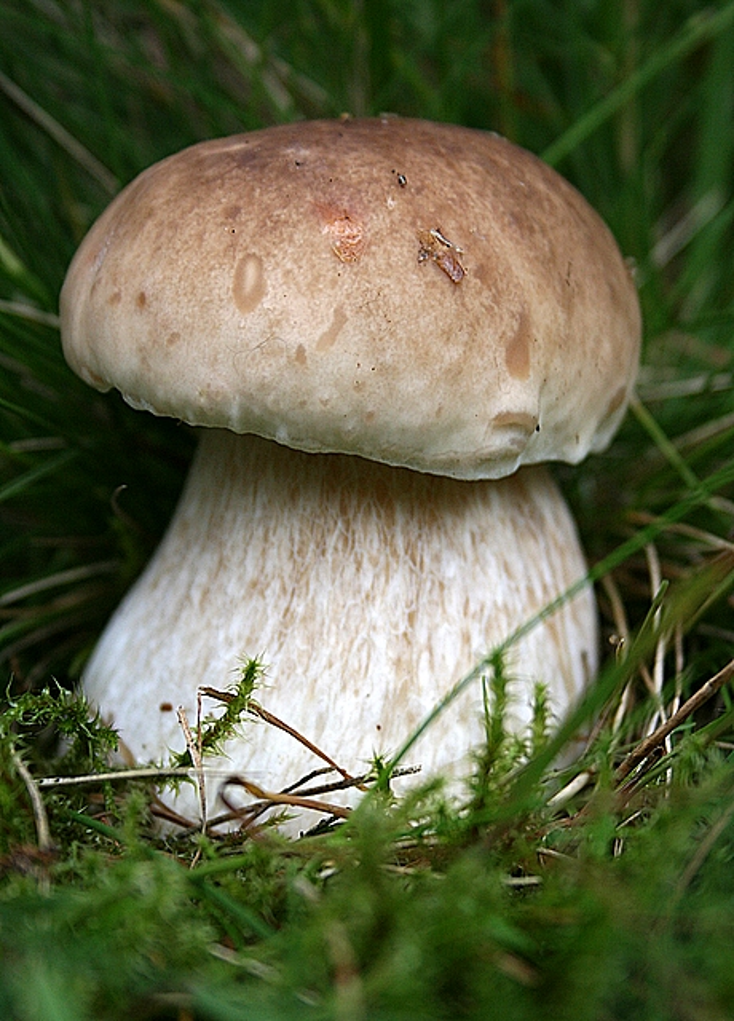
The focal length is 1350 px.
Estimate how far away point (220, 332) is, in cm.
19.8
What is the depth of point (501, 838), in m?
0.186
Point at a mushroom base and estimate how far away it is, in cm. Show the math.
Location: (343, 611)
Edges: (99, 645), (587, 587)
Span in the image = √((587 - 99)² + (645 - 587)²) = 491 px
True span ≈ 8.4 cm
Distance from the camera = focal length × true span / span in the image = 1350 × 8.4 / 491 = 23.1 cm
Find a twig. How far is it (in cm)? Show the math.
Location: (115, 777)
Edges: (35, 782), (209, 771)
Span in the image = √((209 - 35)² + (782 - 771)²) = 174 px
True span ≈ 2.6 cm
Distance from the camera = focal length × true span / span in the image = 1350 × 2.6 / 174 = 20.2 cm
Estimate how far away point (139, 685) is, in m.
0.233
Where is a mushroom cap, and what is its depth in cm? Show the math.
Location: (363, 299)
Edges: (71, 270), (640, 327)
Span in the image = √((640 - 71)² + (327 - 270)²) = 572 px
True span ≈ 8.6 cm
Distance from the camera = focal length × true span / span in the image = 1350 × 8.6 / 572 = 20.3 cm
